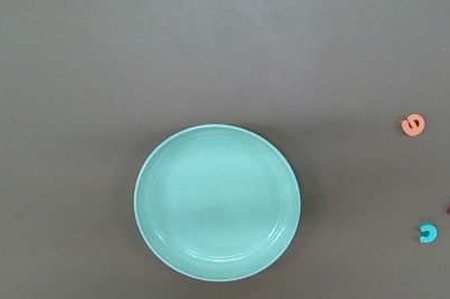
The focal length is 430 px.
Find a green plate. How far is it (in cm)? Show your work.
Position in the image: (217, 192)
Opposite edges: (134, 202), (299, 202)
Size in pixels = 299 - 134 = 165 px
Physical size ≈ 19.6 cm
Distance from the camera = focal length × physical size / size in pixels = 430 × 19.6 / 165 = 51.1 cm
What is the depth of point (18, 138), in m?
0.51
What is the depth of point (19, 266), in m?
0.56
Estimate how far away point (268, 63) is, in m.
0.49
